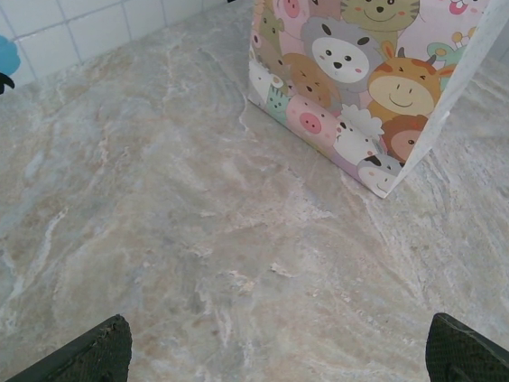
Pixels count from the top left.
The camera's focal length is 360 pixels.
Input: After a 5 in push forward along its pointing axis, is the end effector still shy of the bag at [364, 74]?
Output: Yep
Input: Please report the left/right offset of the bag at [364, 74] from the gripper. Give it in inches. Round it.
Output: right: 3
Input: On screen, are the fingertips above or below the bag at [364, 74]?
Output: Below
